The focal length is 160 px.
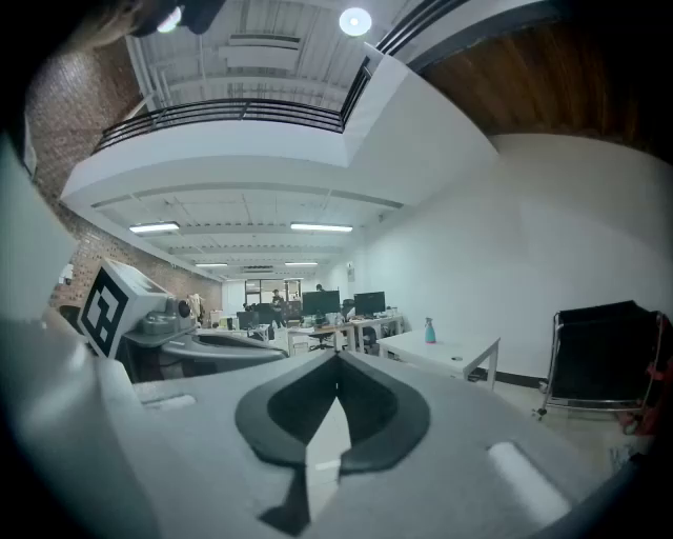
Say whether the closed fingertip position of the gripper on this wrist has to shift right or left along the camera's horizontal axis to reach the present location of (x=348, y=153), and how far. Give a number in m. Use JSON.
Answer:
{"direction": "right", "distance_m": 0.124}

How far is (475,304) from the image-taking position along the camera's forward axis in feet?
4.890

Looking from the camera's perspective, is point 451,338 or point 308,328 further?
point 308,328

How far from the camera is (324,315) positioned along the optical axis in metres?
2.352

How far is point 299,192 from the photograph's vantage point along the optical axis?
6.928 feet

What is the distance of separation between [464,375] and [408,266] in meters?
2.173

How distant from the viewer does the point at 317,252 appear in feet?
16.084

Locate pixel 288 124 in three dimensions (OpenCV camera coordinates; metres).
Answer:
(-0.552, -1.624, 1.384)

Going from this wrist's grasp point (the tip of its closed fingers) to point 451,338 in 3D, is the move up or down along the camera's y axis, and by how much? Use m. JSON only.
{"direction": "down", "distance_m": 0.503}

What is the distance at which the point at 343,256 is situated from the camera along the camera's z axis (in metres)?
4.715

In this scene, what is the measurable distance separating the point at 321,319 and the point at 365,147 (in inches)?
82.89

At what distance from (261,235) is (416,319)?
3.954 m

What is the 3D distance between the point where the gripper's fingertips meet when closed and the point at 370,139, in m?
1.629

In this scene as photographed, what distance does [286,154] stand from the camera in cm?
130.4

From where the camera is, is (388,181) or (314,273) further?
(314,273)

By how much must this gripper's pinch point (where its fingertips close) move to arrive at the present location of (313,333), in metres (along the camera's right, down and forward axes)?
(-0.299, 0.783, 1.848)

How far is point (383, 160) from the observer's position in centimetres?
142.4

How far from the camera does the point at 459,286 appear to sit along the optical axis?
1.714 metres

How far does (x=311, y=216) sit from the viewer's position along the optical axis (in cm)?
320.6

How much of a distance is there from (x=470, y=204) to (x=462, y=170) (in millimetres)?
443

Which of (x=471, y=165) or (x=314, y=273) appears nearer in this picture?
(x=471, y=165)

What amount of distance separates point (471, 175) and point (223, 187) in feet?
10.496

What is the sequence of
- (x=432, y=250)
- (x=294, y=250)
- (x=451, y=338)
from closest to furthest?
(x=451, y=338), (x=432, y=250), (x=294, y=250)

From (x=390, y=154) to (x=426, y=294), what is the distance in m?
1.941

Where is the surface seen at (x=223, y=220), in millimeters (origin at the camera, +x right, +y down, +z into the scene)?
(-2390, -1007, 2832)

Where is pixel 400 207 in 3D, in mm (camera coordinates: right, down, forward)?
(1153, -1119, 2709)

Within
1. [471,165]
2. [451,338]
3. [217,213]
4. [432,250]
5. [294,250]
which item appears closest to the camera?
[451,338]
